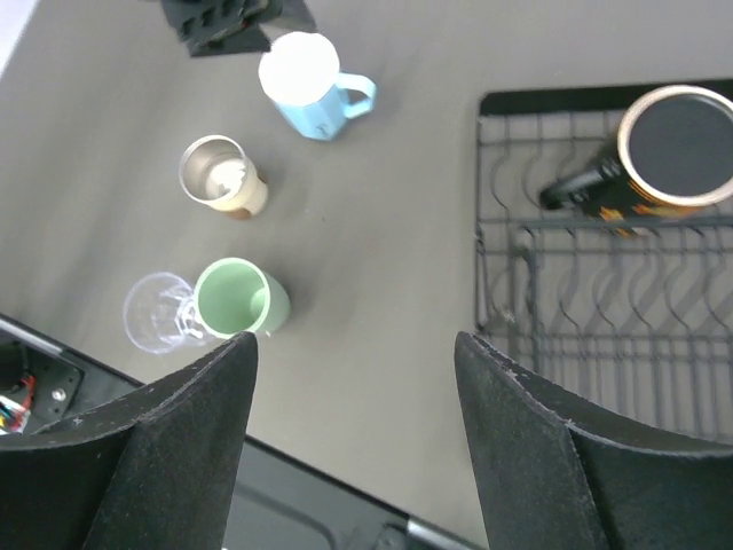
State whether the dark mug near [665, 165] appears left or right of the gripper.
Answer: right
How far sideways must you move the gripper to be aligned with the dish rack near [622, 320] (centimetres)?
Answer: 27 centimetres right
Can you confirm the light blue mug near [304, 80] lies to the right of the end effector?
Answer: no
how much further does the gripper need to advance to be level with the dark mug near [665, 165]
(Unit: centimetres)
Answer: roughly 22 centimetres
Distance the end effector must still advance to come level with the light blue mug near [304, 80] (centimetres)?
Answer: roughly 36 centimetres
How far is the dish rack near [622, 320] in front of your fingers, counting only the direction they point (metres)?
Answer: roughly 0.18 metres
